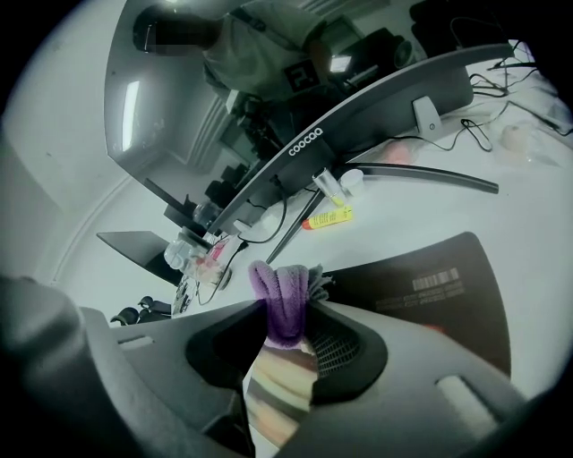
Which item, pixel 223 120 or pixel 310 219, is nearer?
pixel 223 120

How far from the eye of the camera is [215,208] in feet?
0.815

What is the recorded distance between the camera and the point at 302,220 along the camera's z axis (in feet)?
0.760

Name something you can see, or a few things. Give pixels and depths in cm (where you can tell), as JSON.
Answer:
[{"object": "yellow tube", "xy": [328, 218], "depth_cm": 19.0}, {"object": "purple cloth", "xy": [282, 294], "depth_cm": 10.1}, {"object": "curved monitor", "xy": [358, 115]}]

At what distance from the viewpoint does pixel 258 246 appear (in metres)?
0.337

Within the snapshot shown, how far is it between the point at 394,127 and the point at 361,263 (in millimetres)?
226

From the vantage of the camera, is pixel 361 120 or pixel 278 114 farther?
pixel 361 120

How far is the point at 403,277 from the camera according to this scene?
0.088 metres

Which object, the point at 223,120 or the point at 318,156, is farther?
the point at 318,156

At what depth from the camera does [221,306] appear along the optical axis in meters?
0.296

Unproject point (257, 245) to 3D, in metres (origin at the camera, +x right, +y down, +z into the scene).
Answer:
(-0.077, 0.037, 0.341)

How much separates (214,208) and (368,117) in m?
0.309

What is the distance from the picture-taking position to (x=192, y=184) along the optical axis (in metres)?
0.204

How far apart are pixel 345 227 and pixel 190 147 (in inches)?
9.49

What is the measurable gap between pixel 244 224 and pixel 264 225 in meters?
0.194

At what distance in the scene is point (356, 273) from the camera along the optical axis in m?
0.123

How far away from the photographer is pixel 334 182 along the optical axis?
0.176 meters

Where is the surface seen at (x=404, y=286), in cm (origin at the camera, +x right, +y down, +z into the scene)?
(9.3, 4.4, 8.4)
